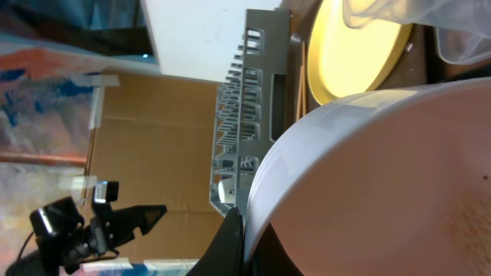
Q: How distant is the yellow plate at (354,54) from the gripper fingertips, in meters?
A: 0.286 m.
